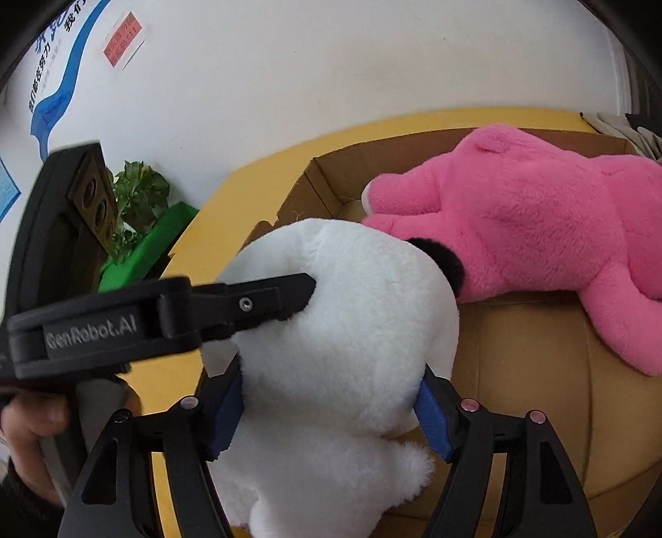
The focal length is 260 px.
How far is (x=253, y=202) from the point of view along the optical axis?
47.6 cm

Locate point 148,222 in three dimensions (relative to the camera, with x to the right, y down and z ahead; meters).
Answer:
(-0.721, -0.249, 0.818)

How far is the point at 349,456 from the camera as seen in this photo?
3.65 inches

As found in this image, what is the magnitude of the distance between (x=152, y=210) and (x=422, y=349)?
3.445ft

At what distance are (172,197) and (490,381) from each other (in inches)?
45.69

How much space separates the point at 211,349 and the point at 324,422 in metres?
0.061

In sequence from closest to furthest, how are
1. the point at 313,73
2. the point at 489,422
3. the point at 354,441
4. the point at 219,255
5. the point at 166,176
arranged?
the point at 489,422, the point at 354,441, the point at 219,255, the point at 313,73, the point at 166,176

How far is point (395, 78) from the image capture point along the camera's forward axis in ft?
1.448

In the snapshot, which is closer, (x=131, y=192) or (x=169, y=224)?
(x=131, y=192)

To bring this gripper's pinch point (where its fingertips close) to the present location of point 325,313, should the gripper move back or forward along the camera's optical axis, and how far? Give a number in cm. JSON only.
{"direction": "back", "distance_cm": 2.6}

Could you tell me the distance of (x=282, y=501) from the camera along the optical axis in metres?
0.083

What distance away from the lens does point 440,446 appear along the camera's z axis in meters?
0.068

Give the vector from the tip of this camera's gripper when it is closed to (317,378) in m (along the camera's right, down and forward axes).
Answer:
(-0.006, 0.002, -0.031)

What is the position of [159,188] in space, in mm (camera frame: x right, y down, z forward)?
(-655, -369, 782)

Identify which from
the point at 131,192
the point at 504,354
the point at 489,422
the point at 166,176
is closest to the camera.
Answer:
the point at 489,422

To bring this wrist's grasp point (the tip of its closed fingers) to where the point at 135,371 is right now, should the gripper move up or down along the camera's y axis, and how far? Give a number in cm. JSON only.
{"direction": "down", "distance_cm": 10.1}

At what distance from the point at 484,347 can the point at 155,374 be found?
0.372 meters

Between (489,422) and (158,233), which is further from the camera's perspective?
(158,233)

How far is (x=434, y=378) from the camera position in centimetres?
9.4

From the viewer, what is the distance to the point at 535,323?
13.3 centimetres

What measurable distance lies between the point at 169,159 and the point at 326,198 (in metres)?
0.845

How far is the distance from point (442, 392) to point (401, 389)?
0.67 inches

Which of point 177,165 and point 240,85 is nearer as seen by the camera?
point 240,85

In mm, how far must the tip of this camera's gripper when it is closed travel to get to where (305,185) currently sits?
172

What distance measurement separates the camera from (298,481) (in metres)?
0.088

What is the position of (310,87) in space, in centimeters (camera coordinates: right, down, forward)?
(-4.4, -49.4, 50.0)

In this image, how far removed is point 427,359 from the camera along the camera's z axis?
0.101 meters
